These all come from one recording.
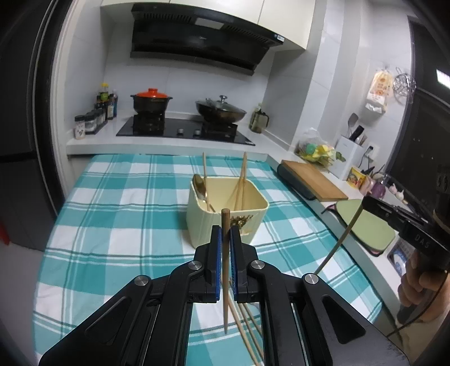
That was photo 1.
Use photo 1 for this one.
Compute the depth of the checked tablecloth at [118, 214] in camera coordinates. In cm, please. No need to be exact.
40 centimetres

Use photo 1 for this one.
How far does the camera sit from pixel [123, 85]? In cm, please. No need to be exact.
91 centimetres

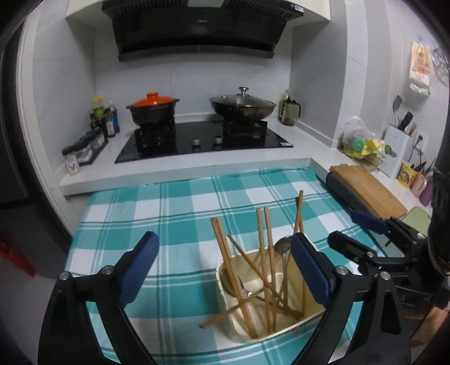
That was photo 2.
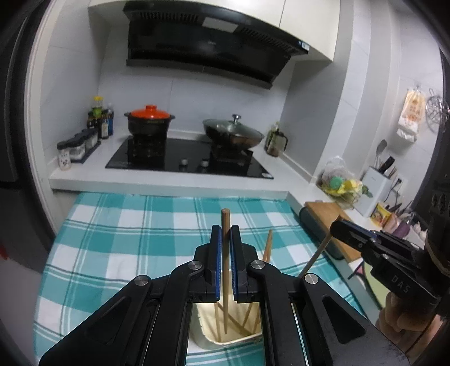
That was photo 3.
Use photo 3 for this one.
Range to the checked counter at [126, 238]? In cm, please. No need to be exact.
40 centimetres

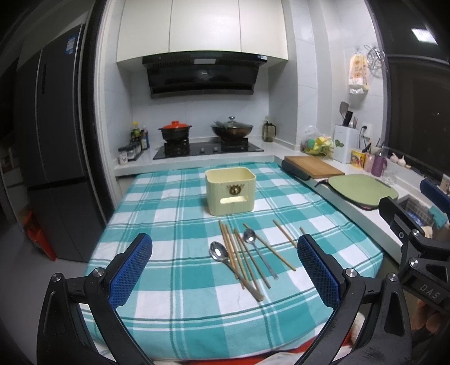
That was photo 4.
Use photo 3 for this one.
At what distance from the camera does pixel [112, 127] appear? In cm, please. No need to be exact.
87 centimetres

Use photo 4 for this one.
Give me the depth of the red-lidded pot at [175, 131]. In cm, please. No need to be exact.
113 centimetres

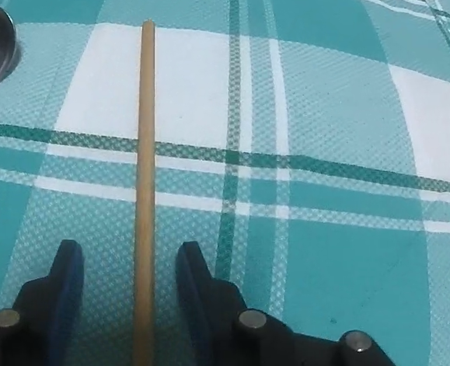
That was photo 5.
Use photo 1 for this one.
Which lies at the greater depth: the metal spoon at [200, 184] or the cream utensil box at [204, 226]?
The metal spoon

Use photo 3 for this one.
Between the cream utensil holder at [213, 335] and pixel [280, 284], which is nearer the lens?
Pixel [280, 284]

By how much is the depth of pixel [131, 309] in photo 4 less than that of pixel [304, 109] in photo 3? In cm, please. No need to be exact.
67 centimetres

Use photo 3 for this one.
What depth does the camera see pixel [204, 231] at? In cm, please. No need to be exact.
51 centimetres

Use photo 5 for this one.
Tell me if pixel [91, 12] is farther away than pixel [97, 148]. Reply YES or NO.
YES

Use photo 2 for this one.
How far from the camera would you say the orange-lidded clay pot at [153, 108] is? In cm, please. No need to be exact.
62 centimetres

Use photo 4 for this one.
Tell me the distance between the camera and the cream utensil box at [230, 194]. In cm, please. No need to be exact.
56 centimetres

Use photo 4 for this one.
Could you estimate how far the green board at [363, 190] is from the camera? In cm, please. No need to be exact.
57 centimetres

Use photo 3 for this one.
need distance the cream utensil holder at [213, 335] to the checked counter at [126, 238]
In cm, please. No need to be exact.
33 centimetres

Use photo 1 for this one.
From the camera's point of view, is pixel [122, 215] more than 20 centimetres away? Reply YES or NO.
YES

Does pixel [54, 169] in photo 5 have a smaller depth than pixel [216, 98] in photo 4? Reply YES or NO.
YES

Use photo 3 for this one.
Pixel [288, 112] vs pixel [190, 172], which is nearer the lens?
Pixel [190, 172]

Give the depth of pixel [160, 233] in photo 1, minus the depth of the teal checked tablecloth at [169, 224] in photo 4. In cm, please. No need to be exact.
-15 centimetres

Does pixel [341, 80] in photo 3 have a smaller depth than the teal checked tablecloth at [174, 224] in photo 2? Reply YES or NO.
NO

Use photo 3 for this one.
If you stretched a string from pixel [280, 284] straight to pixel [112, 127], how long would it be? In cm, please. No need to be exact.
114 centimetres

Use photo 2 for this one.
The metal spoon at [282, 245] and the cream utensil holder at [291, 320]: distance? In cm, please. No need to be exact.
17 centimetres

